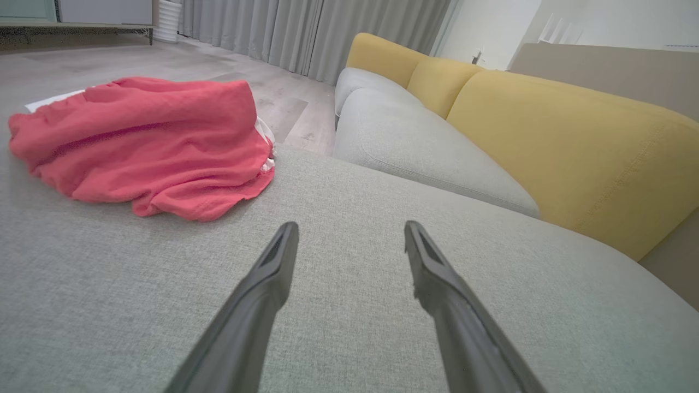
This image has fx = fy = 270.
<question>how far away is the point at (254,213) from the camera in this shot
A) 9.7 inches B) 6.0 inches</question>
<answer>A</answer>
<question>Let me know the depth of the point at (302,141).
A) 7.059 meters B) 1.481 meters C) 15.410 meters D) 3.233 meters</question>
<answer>B</answer>
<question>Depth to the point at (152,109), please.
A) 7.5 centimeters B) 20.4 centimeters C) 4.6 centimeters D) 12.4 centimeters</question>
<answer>B</answer>
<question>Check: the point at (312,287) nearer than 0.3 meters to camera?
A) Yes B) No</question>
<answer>A</answer>
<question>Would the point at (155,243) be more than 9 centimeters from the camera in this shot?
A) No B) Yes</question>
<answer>B</answer>
